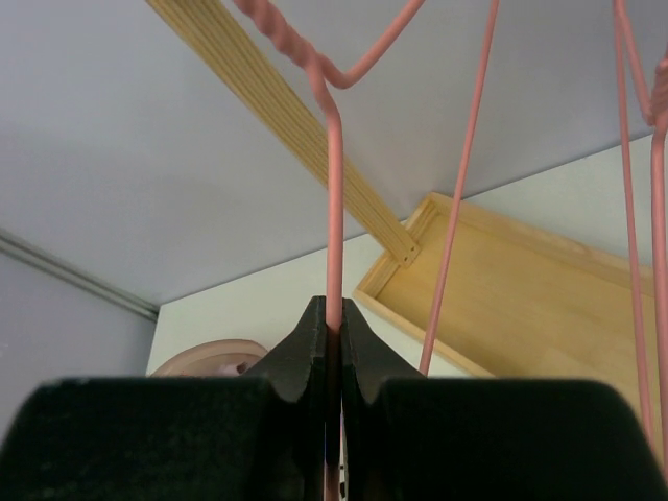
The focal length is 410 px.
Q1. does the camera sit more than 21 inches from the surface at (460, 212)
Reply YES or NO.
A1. YES

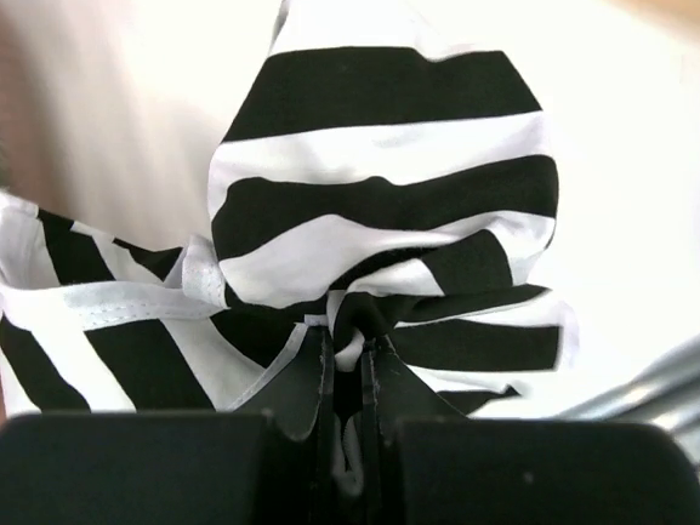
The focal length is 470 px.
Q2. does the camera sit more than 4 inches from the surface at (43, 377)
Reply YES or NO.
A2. YES

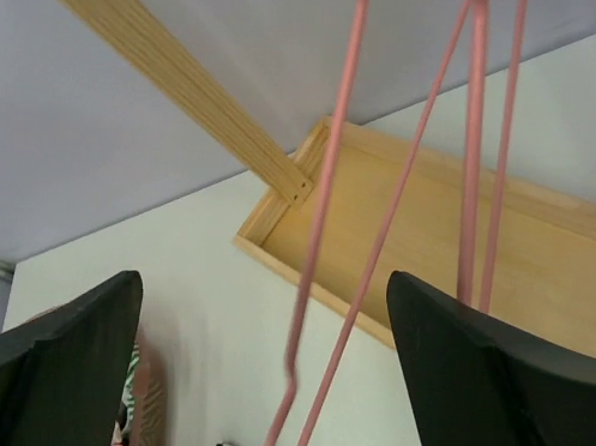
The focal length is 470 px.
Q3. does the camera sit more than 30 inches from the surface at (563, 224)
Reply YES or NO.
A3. NO

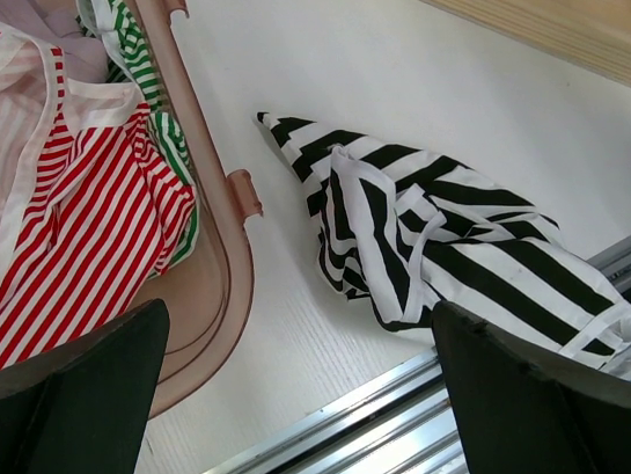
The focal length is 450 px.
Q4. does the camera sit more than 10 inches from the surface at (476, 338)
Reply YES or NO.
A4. NO

